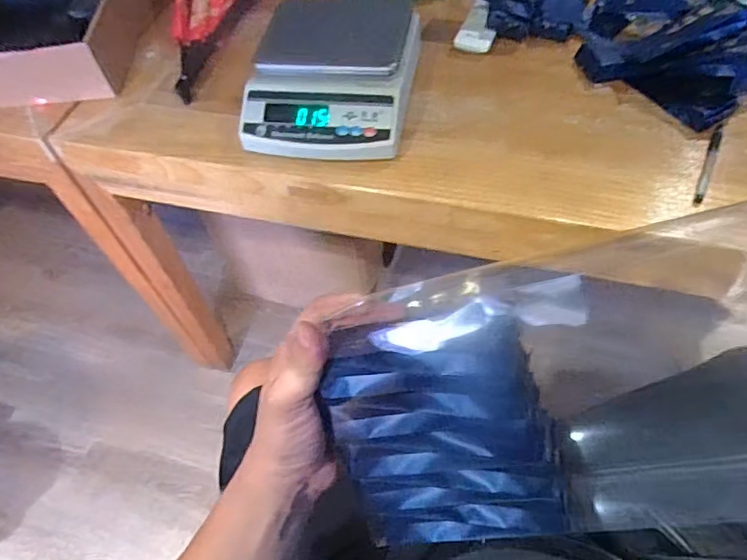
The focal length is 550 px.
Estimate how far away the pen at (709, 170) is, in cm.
61.8
